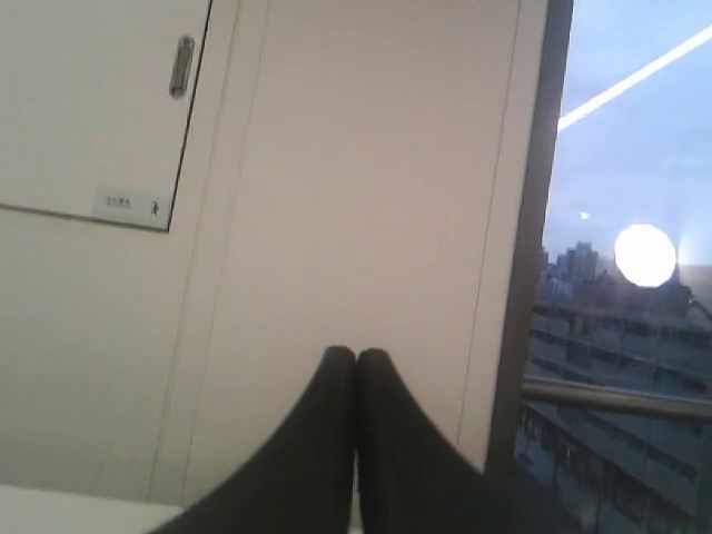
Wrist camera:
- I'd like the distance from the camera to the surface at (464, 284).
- About 112.2 cm
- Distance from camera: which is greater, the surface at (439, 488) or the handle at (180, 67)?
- The handle at (180, 67)
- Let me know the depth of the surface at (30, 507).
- About 66.1 cm
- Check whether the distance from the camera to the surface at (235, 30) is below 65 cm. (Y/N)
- N
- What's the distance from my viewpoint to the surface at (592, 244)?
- About 125.9 cm
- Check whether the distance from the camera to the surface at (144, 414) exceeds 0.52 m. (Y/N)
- Y
